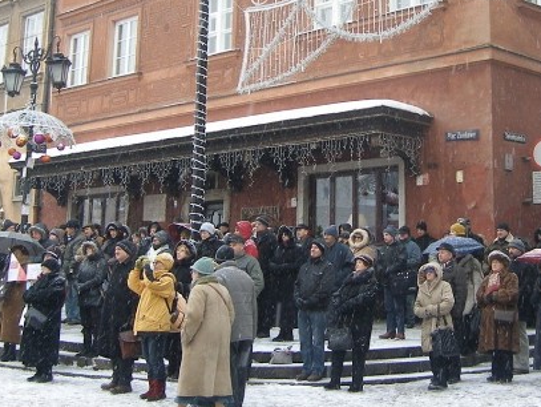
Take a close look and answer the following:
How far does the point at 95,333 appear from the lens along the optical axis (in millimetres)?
12895

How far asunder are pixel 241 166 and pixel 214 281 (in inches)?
400

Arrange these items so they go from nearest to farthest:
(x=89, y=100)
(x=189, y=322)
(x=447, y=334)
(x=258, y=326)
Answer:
(x=189, y=322) < (x=447, y=334) < (x=258, y=326) < (x=89, y=100)

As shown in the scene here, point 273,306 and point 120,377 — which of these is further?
point 273,306

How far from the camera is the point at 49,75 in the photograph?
24.8m

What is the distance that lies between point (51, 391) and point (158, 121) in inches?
430

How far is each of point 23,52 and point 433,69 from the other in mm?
13594

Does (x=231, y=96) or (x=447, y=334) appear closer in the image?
(x=447, y=334)

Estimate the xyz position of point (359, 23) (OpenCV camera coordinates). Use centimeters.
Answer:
(168, -340, 1702)

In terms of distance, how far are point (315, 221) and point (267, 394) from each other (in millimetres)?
7582

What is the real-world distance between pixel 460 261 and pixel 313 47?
763 cm

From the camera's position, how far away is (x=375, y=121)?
579 inches

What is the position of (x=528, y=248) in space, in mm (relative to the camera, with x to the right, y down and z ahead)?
(4067, 710, 14280)

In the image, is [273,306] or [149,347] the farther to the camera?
[273,306]

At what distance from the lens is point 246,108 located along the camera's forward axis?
1910 centimetres

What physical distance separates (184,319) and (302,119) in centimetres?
776

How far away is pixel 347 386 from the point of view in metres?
10.7

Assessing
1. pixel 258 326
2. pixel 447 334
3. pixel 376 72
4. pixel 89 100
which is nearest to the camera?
pixel 447 334

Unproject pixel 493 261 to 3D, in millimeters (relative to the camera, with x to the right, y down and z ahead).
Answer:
(2659, 692, 10822)

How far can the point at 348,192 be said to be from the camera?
56.2ft

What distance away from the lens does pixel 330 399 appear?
390 inches

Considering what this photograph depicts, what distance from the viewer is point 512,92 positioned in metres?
15.2

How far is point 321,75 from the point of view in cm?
1762
